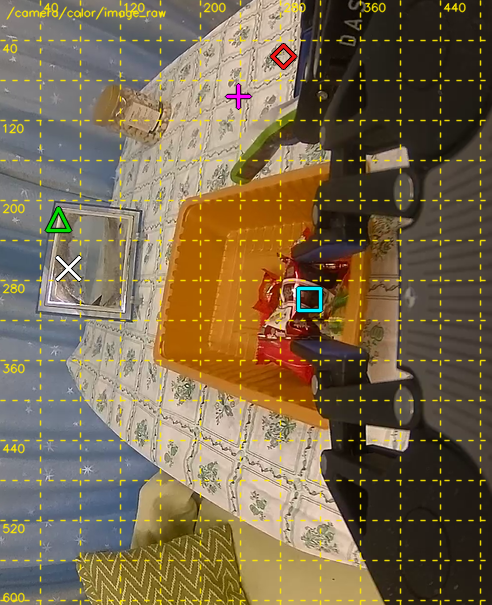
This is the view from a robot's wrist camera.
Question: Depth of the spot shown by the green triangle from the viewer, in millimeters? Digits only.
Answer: 598

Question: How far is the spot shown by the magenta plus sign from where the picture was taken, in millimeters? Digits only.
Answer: 516

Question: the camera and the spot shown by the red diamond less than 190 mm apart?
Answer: No.

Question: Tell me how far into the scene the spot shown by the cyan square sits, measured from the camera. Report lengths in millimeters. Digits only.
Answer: 152

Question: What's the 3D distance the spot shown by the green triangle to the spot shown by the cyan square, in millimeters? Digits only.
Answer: 599

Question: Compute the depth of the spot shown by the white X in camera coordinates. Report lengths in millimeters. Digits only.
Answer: 590

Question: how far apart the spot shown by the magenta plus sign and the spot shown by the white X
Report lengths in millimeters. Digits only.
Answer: 413

